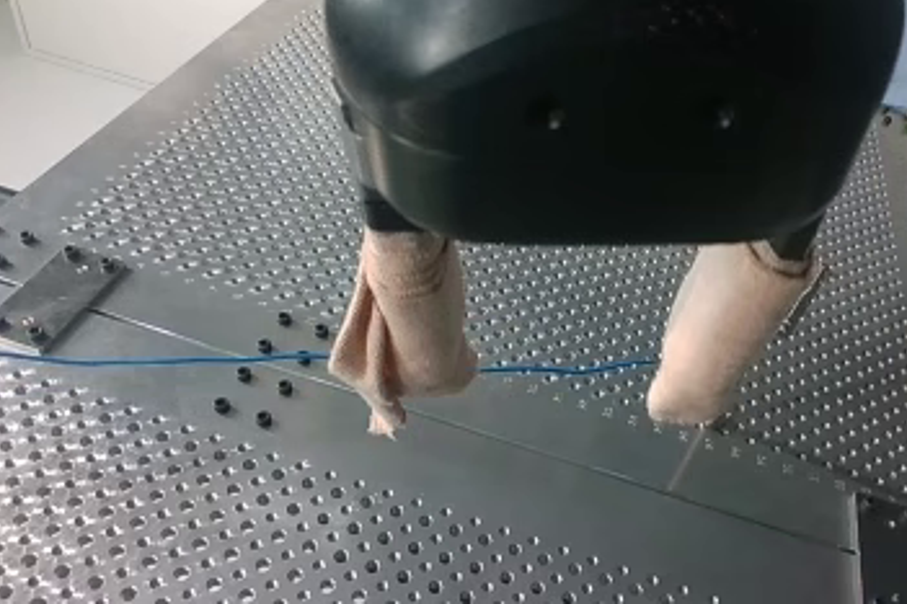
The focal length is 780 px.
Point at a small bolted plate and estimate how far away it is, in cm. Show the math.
Position in the image: (32, 318)
Edges: (3, 347), (96, 254)
Span in pixels = sqrt((96 - 3)^2 + (347 - 254)^2) = 132 px
True span: about 9.9 cm
Distance from the camera = focal length * true span / span in pixels = 780 * 9.9 / 132 = 58.5 cm
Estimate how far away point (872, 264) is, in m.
0.793
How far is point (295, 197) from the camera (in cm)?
70.8
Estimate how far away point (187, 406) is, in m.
0.532
